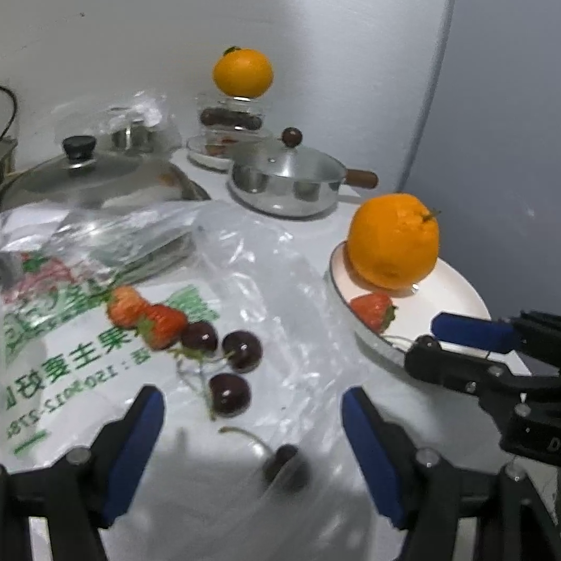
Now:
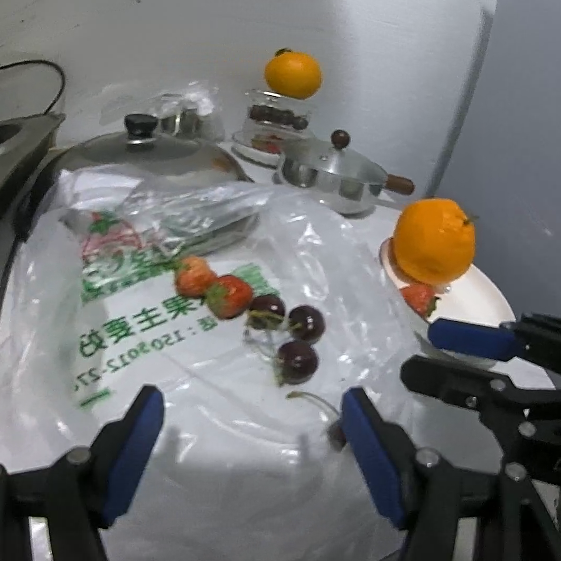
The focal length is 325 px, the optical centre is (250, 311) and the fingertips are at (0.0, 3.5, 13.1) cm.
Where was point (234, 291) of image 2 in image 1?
[161, 322]
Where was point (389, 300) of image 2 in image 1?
[329, 319]
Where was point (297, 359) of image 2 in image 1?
[225, 394]
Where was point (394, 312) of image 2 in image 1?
[334, 334]
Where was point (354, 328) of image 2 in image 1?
[293, 352]
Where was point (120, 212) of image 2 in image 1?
[48, 248]
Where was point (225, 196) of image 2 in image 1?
[150, 221]
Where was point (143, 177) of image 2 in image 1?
[74, 207]
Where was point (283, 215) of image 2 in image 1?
[215, 232]
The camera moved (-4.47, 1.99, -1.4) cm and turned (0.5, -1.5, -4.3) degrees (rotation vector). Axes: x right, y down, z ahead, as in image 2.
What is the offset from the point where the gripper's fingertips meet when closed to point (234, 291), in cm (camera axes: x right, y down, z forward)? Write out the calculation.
Same point in image 1: (161, 322)
Lens distortion: small
Without the rotation = (161, 322) rotated by (-0.5, 1.5, 4.3) degrees = (169, 318)
Parallax in x = 169 − 234 = -65 px
Pixels from centre = 169 − 250 = -81 px
Depth = (focal length × move right − pixels from centre × move ahead) ÷ parallax = (325 × (-4.47) − (-81) × (-1.4)) ÷ (-65) = (-1452.75 − 113.4) ÷ (-65) = -1566.15 ÷ (-65) = 24.1 cm
Right of the camera = (x − centre x) × depth ÷ focal length = (234 − 250) × 24.1 ÷ 325 = -1.2 cm
Down from the camera = (y − centre y) × depth ÷ focal length = (291 − 311) × 24.1 ÷ 325 = -1.5 cm
Offset = (right, down, depth) − fingertips = (-1.2, -1.5, 24.1) − (0.0, 3.5, 13.1) = (-1.2, -5.0, 11.0) cm
Is that point where the fingertips would close? no
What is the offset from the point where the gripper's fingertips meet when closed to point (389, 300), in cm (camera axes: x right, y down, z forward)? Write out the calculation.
Same point in image 1: (329, 319)
Lens distortion: too large to triangulate
Estimated depth ≈ 22.3 cm
Right of the camera ≈ 10.2 cm
Down from the camera ≈ -0.8 cm
Offset = (right, down, depth) − fingertips = (10.2, -0.8, 22.3) − (0.0, 3.5, 13.1) = (10.2, -4.3, 9.2) cm
Is that point where the fingertips would close? no
